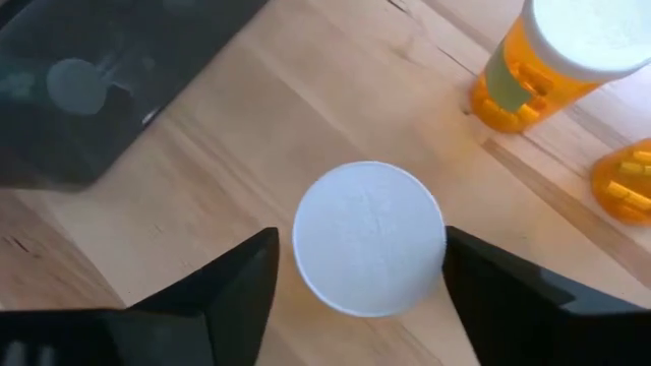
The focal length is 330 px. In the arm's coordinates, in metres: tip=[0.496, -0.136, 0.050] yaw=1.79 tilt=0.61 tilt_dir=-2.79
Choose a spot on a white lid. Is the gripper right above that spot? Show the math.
White lid: at (369, 228)
Where the gripper would land: (365, 238)
Gap right in the picture ≈ 0.001 m
Gap up in the picture ≈ 0.002 m
Picture right, in the arm's axes = (cos(yaw), sin(yaw)) = (cos(1.79), sin(1.79)) = (-0.217, 0.976)
Picture up, in the arm's axes = (-sin(yaw), cos(yaw)) = (-0.976, -0.217)
Move = gap right × picture right + gap up × picture up = 0.001 × (-0.217, 0.976) + 0.002 × (-0.976, -0.217) = (-0.002, 0.001) m
Goal = tip + move = (0.496, -0.136) + (-0.002, 0.001) = (0.494, -0.135) m
Distance to move = √((-0.002)² + 0.001²) = 0.002 m
Lined up (within 0.02 m)? 0.002 < 0.02, so yes
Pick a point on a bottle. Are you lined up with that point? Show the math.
Bottle: at (623, 169)
Where the gripper would land: (365, 238)
Gap right in the picture ≈ 0.117 m
Gap up in the picture ≈ 0.034 m
Picture right, in the arm's axes = (cos(yaw), sin(yaw)) = (cos(1.79), sin(1.79)) = (-0.217, 0.976)
Picture up, in the arm's axes = (-sin(yaw), cos(yaw)) = (-0.976, -0.217)
Move = gap right × picture right + gap up × picture up = 0.117 × (-0.217, 0.976) + 0.034 × (-0.976, -0.217) = (-0.059, 0.107) m
Goal = tip + move = (0.496, -0.136) + (-0.059, 0.107) = (0.437, -0.029) m
Distance to move = √((-0.059)² + 0.107²) = 0.122 m
Lined up (within 0.02 m)? 0.122 ≥ 0.02, so no
